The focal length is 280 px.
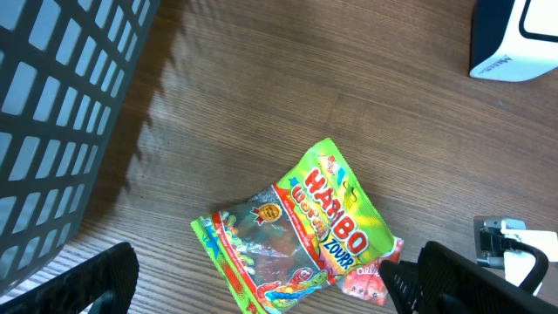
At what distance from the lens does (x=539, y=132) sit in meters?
0.369

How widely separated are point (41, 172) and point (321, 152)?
22.4cm

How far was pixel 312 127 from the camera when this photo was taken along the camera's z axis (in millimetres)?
332

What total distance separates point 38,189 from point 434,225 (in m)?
0.391

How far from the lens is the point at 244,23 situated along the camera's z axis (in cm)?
32.8

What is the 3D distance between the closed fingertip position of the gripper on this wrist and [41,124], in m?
0.174

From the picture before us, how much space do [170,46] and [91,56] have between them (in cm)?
12.5

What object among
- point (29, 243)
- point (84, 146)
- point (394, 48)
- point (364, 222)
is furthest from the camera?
point (394, 48)

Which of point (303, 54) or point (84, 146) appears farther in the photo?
point (303, 54)

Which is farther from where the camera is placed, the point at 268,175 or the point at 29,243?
the point at 268,175

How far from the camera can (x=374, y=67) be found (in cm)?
34.5

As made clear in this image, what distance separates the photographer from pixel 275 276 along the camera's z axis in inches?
11.05

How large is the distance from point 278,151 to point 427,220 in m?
0.201

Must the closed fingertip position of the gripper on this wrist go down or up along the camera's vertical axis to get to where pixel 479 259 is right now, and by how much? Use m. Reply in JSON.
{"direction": "down", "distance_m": 0.048}

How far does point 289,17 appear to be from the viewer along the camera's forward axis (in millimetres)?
336

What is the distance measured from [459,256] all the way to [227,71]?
0.970 ft

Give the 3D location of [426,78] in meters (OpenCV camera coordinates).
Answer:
(0.185, -0.100, 0.354)

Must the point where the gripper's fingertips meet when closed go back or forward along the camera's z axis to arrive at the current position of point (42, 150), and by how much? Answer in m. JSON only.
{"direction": "forward", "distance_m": 0.087}

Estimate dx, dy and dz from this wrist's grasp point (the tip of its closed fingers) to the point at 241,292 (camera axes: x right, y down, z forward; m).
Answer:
(-0.039, 0.105, 0.196)

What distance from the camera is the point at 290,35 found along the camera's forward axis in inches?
13.17

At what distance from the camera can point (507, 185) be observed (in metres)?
0.360

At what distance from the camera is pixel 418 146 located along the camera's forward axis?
0.347 m

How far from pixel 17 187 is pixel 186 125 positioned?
16.4 centimetres

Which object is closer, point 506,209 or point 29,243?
point 29,243

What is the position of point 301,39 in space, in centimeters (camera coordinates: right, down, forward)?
(2.5, -14.0, 33.6)

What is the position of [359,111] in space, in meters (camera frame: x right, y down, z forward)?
(0.096, -0.056, 0.340)

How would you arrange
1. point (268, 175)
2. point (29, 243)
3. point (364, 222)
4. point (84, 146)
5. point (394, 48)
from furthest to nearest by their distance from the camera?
point (394, 48), point (268, 175), point (364, 222), point (84, 146), point (29, 243)
